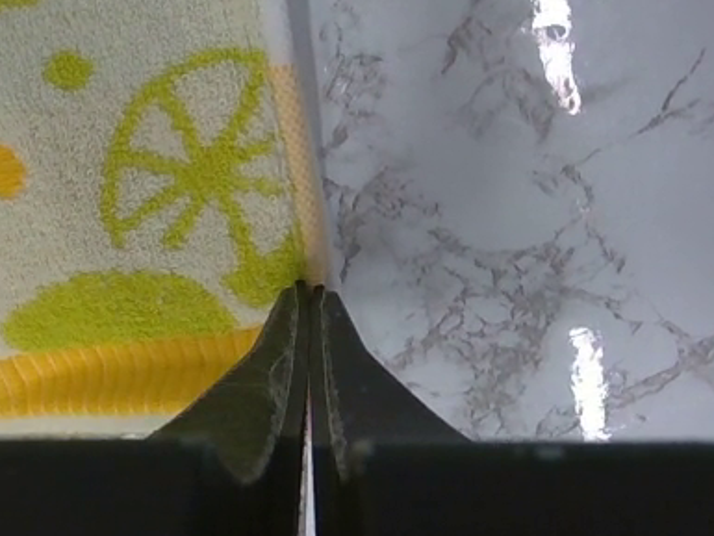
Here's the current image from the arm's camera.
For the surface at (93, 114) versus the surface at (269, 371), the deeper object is the surface at (93, 114).
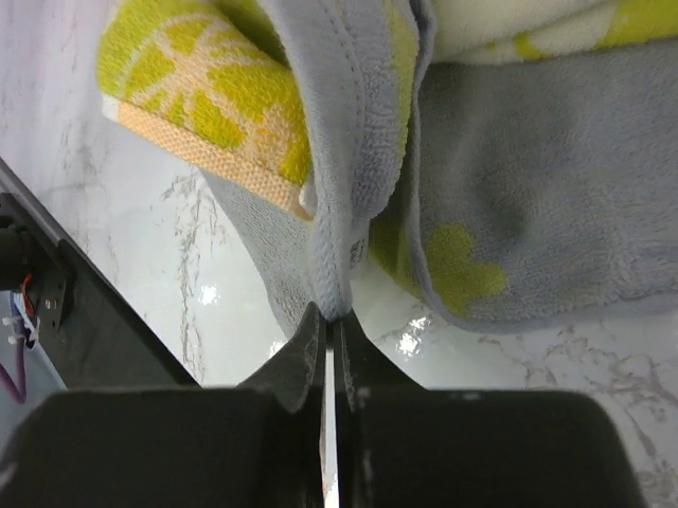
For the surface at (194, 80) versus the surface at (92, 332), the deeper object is the surface at (92, 332).
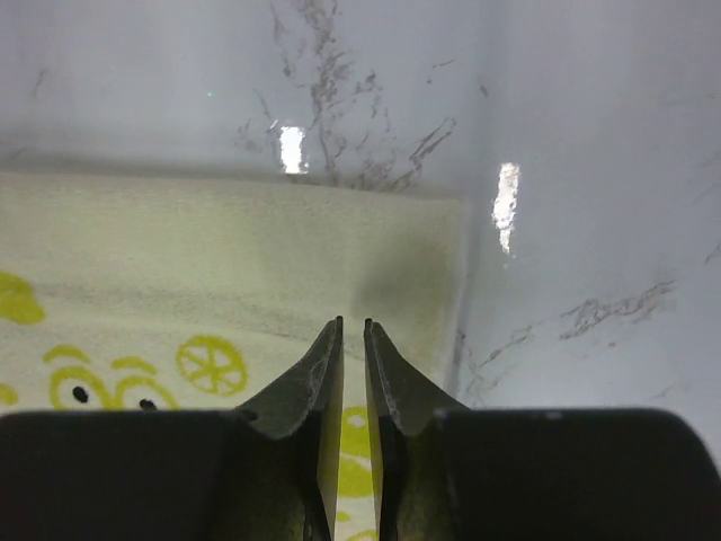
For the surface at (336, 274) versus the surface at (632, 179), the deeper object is the surface at (336, 274).
